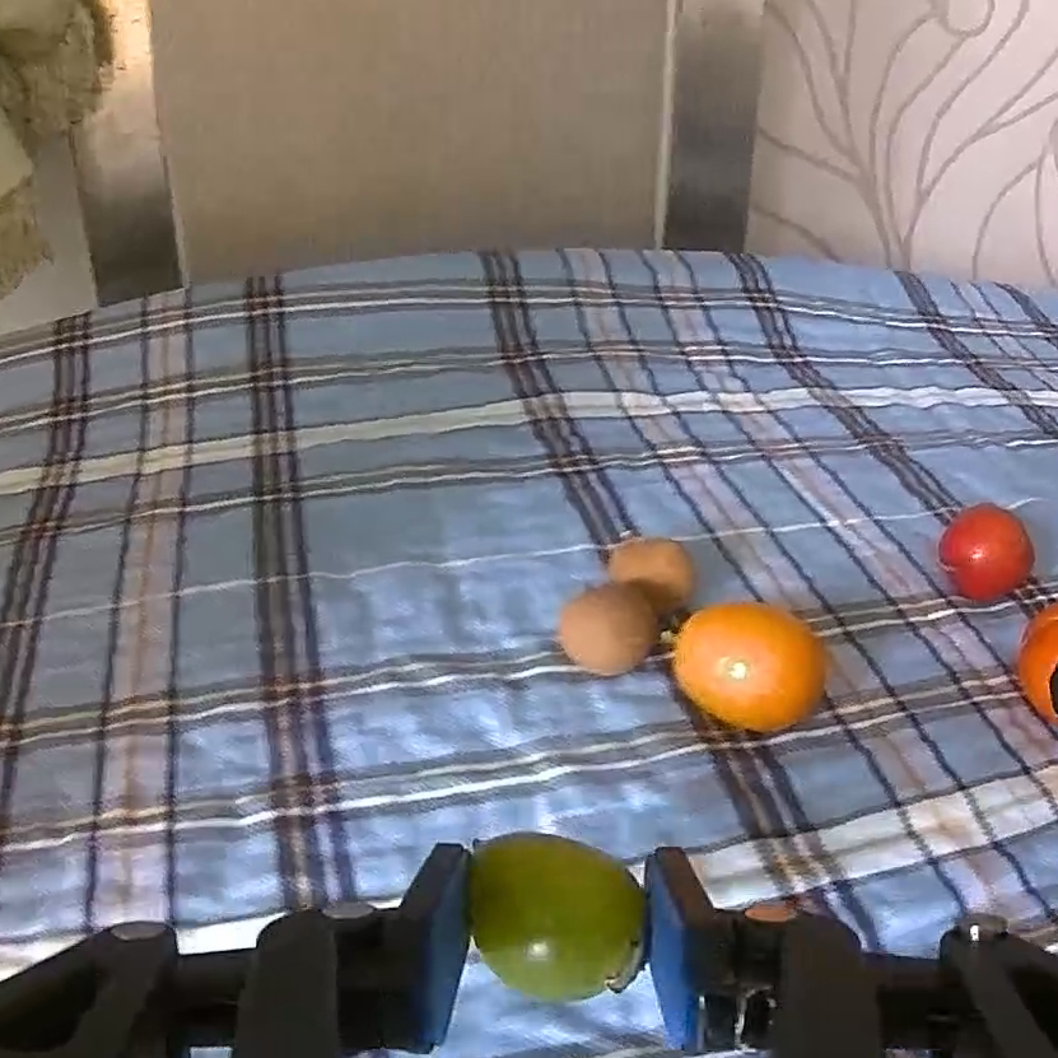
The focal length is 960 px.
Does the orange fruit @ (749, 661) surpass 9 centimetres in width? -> No.
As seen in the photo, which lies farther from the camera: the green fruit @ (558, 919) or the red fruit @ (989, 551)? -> The more distant is the red fruit.
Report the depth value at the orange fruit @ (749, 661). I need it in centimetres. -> 22.8 centimetres.
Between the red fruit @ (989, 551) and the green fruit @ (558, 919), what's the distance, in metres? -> It's about 0.202 metres.
